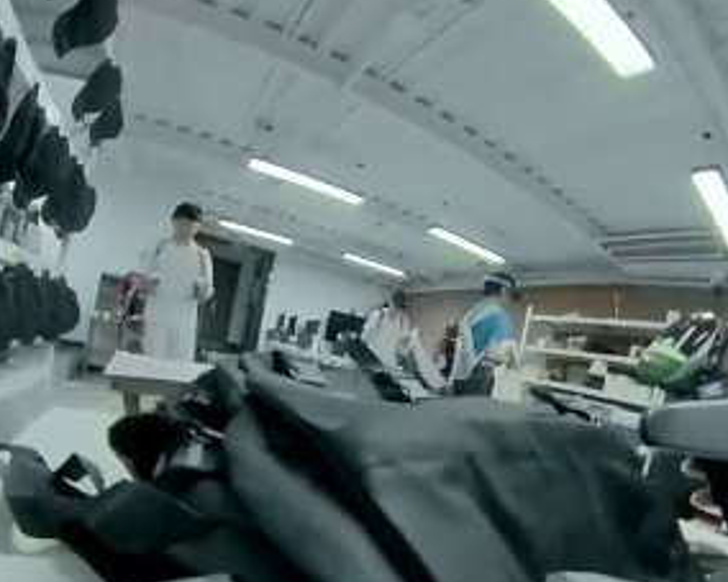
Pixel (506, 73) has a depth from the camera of 244.0 cm.
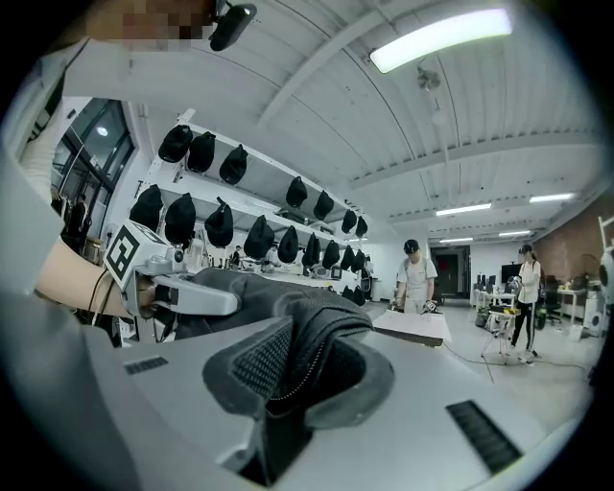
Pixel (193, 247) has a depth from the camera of 63.6 cm.
